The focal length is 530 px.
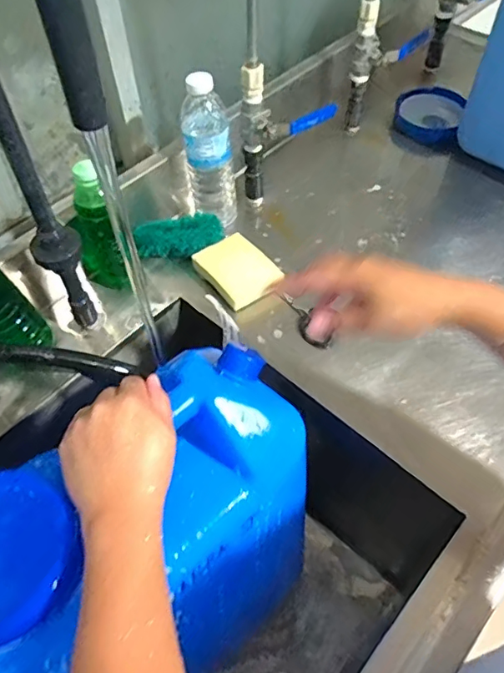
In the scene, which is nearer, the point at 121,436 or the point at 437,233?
the point at 121,436

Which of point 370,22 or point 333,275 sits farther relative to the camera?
point 370,22

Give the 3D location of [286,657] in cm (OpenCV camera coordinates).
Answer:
(5.0, 46.0, 76.1)

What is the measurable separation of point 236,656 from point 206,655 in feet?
0.14

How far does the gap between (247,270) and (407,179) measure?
1.154ft

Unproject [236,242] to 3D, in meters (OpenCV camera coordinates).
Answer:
(-0.021, -0.125, 0.705)

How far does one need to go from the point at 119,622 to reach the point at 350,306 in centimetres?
27.4

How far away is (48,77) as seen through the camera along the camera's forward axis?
67.9 cm

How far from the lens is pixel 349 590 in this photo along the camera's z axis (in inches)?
32.05

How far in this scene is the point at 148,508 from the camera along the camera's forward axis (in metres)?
0.36

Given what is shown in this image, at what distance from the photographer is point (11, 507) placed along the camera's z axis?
1.278ft

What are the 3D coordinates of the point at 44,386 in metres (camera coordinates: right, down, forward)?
(-0.249, 0.060, 0.636)

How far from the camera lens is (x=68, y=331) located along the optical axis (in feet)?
2.27

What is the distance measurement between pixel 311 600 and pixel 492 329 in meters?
0.59

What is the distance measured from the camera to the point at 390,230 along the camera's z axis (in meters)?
0.76

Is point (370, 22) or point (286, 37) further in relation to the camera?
point (286, 37)

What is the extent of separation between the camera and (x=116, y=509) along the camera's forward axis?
352mm

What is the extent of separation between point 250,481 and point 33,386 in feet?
1.06

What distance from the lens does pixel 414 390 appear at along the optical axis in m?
0.62

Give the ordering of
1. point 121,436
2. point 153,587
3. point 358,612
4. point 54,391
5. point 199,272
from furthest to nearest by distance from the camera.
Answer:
point 358,612 > point 199,272 > point 54,391 > point 121,436 > point 153,587

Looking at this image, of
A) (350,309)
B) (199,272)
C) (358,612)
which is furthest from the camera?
(358,612)

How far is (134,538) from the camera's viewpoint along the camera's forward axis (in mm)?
344
